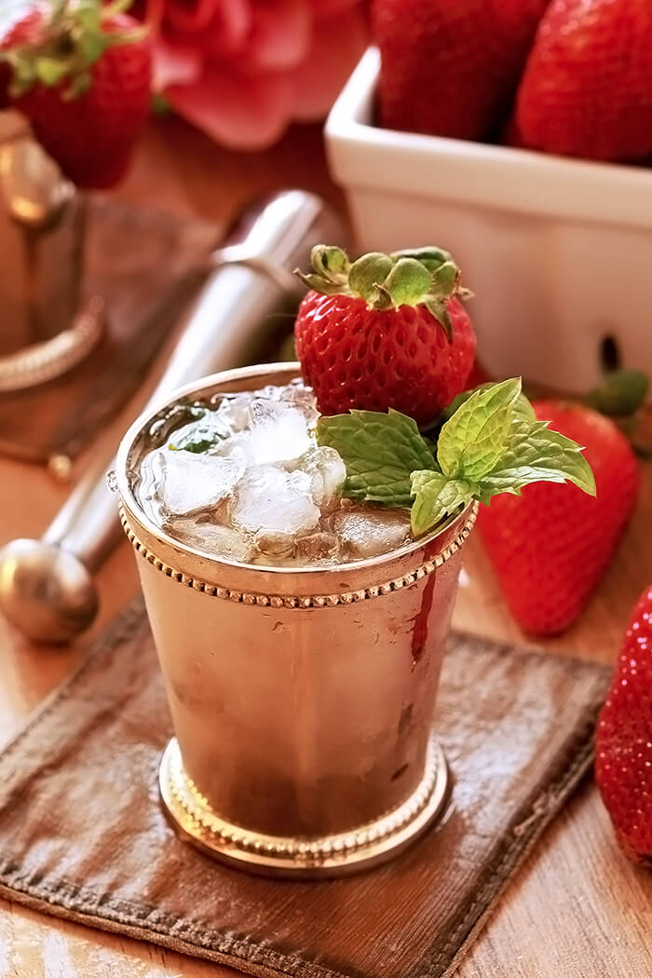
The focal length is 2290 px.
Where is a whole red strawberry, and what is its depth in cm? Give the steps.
Position in the image: (562, 524)
Edges: (521, 626), (604, 416)
Size in the image = √((604 − 521)² + (626 − 416)²) = 226 px
Actual size ≈ 5.8 cm
Distance from the camera = focal length × actual size / size in the image = 2290 × 5.8 / 226 = 58.8 cm
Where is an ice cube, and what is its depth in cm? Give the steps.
Position in the image: (196, 480)
Edges: (156, 490), (245, 467)
Size in the image = √((245 − 156)² + (490 − 467)²) = 92 px
Actual size ≈ 2.0 cm
Distance from the camera = focal length × actual size / size in the image = 2290 × 2.0 / 92 = 49.8 cm
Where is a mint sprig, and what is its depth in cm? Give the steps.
Position in the image: (457, 455)
Edges: (320, 444), (580, 448)
Size in the image = √((580 − 320)² + (448 − 444)²) = 260 px
Actual size ≈ 5.4 cm
Distance from the camera = focal length × actual size / size in the image = 2290 × 5.4 / 260 = 47.6 cm
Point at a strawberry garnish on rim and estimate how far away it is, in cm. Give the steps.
Position in the image: (384, 331)
Edges: (302, 304), (472, 362)
Size in the image = √((472 − 302)² + (362 − 304)²) = 180 px
Actual size ≈ 3.8 cm
Distance from the camera = focal length × actual size / size in the image = 2290 × 3.8 / 180 = 48.3 cm
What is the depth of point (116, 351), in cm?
69.5
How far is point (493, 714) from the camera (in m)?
0.558
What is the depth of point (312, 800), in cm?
50.7
